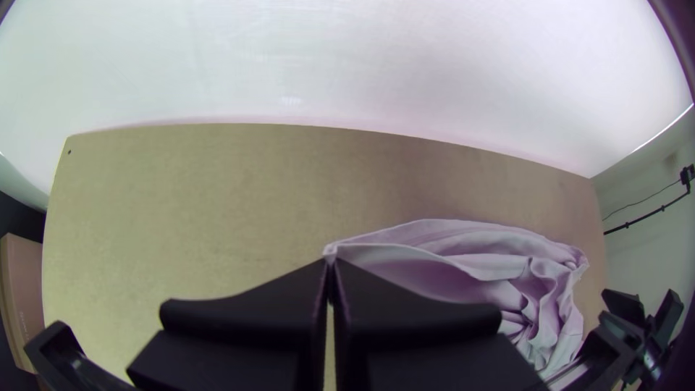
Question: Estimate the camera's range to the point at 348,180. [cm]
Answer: 26.0 centimeters.

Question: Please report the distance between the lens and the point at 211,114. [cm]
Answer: 25.5 centimeters.

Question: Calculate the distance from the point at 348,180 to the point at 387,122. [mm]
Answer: 102 millimeters.

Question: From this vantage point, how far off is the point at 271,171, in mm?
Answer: 246 millimeters.

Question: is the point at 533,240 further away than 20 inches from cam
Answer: No.

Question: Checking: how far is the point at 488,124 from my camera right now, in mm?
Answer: 305 millimeters.

